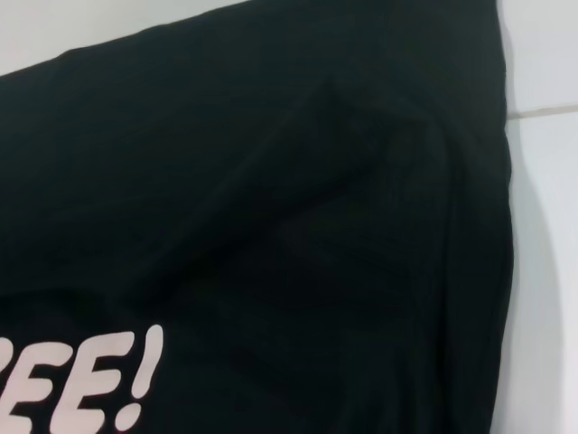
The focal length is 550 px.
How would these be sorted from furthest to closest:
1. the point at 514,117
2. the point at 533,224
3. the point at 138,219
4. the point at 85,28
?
the point at 85,28 → the point at 138,219 → the point at 514,117 → the point at 533,224

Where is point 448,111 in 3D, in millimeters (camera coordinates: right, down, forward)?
(87, -61, 312)

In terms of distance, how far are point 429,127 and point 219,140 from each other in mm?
143

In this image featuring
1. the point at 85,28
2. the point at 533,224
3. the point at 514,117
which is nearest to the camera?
the point at 533,224

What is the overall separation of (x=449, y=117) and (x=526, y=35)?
0.08m

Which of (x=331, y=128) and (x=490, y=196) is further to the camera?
(x=331, y=128)

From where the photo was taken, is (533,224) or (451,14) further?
(451,14)

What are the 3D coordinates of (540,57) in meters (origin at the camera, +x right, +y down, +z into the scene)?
(0.143, -0.094, 0.320)

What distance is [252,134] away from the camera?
0.36m

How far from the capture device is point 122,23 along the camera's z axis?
58.8 cm

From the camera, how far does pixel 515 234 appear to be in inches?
9.85

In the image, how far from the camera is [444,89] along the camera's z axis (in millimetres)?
328

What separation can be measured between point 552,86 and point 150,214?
246mm

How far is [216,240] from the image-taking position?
30.3 cm

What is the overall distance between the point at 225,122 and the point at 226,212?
9.9cm

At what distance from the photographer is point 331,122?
0.33 m

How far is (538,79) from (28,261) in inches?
12.90

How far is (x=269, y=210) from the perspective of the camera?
305 mm

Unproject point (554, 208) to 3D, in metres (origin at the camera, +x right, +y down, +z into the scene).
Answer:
(0.118, -0.005, 0.251)

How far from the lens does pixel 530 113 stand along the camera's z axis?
11.57 inches

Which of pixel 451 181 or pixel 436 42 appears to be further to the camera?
pixel 436 42

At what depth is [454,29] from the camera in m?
0.36
